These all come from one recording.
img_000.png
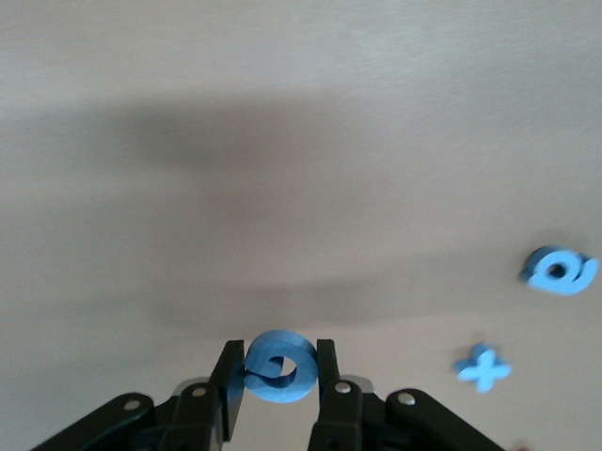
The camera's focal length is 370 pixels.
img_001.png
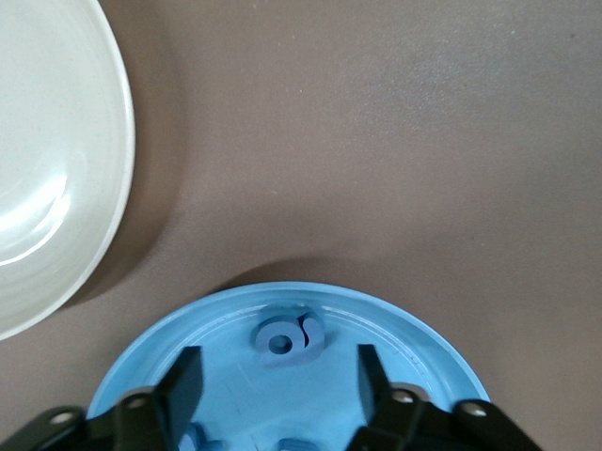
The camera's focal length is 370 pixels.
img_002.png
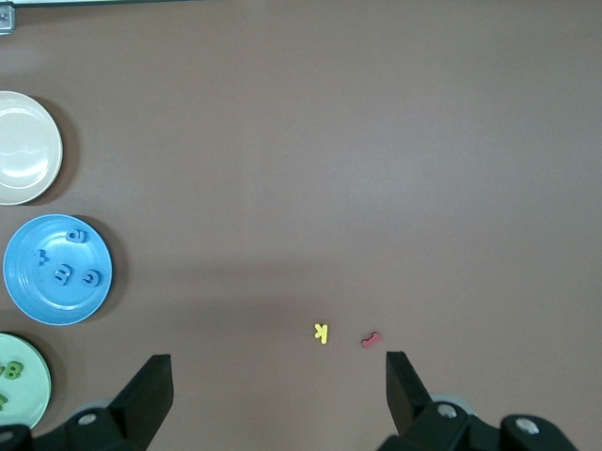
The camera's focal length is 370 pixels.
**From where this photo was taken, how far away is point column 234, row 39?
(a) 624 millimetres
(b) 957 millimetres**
a

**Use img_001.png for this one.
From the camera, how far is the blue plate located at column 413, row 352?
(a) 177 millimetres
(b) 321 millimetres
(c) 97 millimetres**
a

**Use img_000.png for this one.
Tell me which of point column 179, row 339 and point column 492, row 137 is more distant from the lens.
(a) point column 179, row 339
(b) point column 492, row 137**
a

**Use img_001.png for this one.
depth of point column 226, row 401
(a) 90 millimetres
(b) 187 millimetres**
b

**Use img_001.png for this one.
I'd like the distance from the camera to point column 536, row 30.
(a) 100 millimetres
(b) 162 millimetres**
b

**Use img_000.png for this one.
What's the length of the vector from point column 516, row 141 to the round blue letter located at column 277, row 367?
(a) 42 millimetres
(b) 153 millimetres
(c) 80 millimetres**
b

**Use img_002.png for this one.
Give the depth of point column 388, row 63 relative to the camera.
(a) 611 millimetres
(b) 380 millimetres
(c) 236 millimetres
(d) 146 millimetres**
a

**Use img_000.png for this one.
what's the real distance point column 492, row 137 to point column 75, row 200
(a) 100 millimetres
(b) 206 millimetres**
b

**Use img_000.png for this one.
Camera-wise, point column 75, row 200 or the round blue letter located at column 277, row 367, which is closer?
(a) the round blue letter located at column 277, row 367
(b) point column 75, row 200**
a

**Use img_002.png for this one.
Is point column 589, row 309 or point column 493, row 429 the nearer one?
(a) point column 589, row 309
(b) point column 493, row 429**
b

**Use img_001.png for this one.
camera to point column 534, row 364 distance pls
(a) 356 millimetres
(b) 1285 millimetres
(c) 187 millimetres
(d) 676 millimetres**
c

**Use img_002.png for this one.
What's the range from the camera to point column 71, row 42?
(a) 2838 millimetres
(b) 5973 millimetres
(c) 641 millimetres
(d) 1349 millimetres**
c

